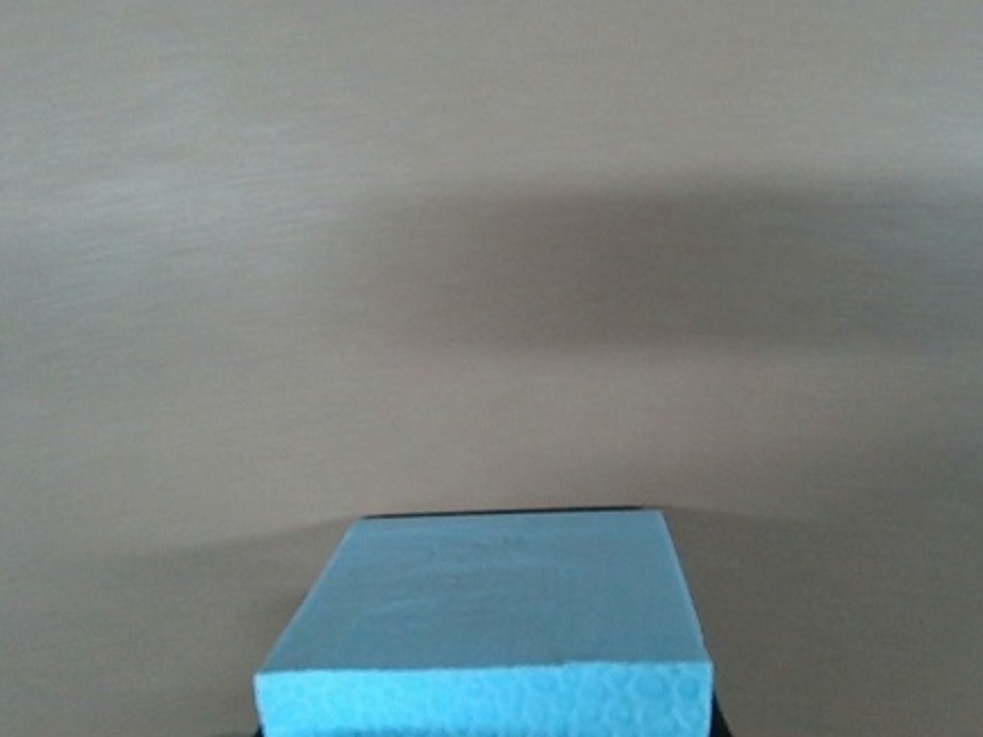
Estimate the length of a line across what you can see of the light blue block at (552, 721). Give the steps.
Actual span: about 6.1 cm
Opposite edges: (264, 730), (709, 717)
Span in pixels = sqrt((709 - 264)^2 + (730 - 717)^2) = 445 px
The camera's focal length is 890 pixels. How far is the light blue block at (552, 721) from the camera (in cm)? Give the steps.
Distance from the camera = focal length * actual span / span in pixels = 890 * 6.1 / 445 = 12.2 cm
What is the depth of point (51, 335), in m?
0.168
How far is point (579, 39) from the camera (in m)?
0.164
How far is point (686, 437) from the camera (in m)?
0.177
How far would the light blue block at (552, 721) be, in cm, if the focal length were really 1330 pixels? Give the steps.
Distance from the camera = focal length * actual span / span in pixels = 1330 * 6.1 / 445 = 18.2 cm
